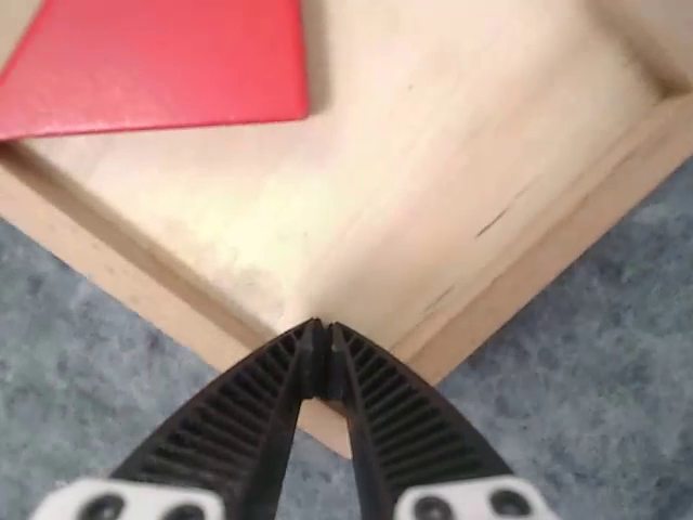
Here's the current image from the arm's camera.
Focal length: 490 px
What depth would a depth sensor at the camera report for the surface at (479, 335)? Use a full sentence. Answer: In camera coordinates, the surface at (479, 335) has a depth of 12cm.
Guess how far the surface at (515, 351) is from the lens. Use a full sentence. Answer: The surface at (515, 351) appears at a camera distance of 12cm.
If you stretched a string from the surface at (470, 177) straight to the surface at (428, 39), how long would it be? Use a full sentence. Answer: The actual distance between the surface at (470, 177) and the surface at (428, 39) is close to 3cm.
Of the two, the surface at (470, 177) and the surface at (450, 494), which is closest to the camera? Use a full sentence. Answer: Between the surface at (470, 177) and the surface at (450, 494), the one more in the foreground is the surface at (450, 494).
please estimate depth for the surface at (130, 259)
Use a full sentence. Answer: The image puts the surface at (130, 259) at a depth of 11cm.
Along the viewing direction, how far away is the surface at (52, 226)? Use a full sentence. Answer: In this image, the depth of the surface at (52, 226) is roughly 11cm.
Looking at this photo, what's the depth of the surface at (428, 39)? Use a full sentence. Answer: From the lens, the surface at (428, 39) is about 10cm away.
